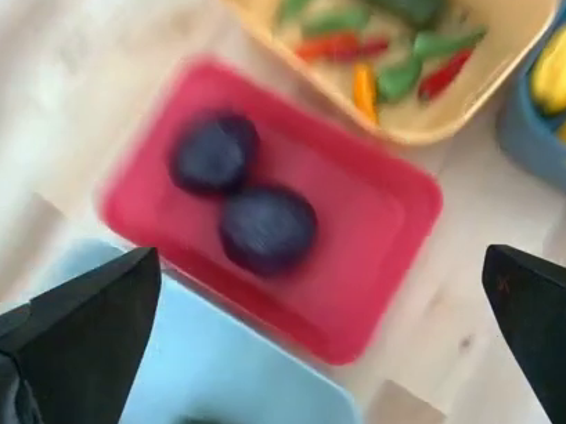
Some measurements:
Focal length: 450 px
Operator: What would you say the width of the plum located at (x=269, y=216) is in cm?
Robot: roughly 6.3 centimetres
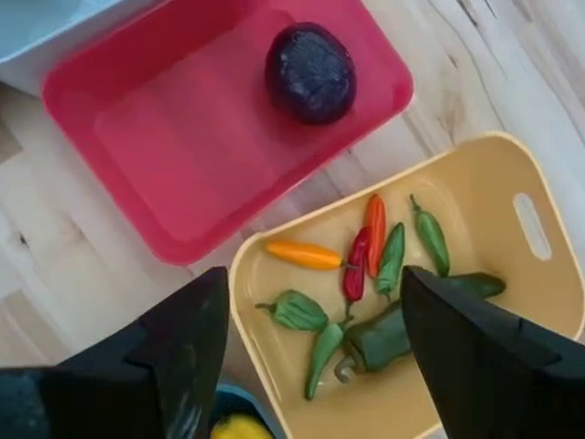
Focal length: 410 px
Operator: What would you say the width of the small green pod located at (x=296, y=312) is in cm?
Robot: roughly 2.6 centimetres
